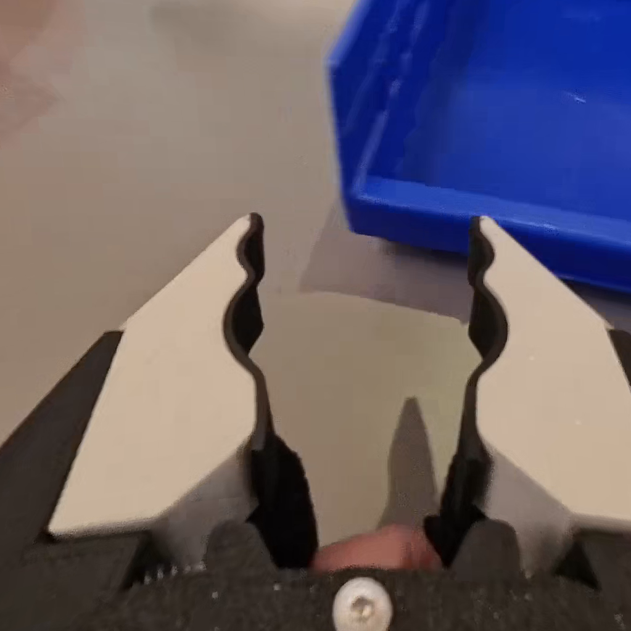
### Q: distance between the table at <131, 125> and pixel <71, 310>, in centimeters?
12.9 cm

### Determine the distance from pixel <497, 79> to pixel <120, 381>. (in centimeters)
29.9 cm

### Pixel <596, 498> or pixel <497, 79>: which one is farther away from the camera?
pixel <497, 79>

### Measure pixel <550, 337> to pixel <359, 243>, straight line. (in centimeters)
16.9 cm

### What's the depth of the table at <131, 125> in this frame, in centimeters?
31.1 cm

